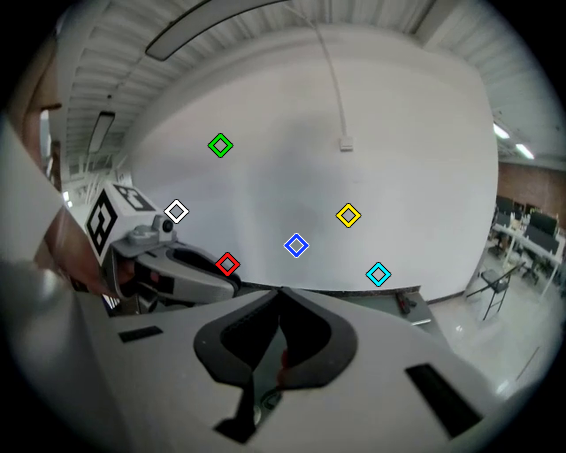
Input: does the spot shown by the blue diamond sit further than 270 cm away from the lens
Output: nope
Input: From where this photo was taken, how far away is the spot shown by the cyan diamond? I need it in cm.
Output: 103.7
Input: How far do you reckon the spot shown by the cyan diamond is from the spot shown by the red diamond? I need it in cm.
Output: 155.1
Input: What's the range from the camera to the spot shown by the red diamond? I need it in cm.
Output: 141.0
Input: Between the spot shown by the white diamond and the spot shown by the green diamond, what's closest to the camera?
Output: spot shown by the green diamond
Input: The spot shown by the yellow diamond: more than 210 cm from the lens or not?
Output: nope
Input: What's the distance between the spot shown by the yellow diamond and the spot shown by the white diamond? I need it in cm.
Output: 183.3
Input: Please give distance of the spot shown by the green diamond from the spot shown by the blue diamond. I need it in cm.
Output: 109.7
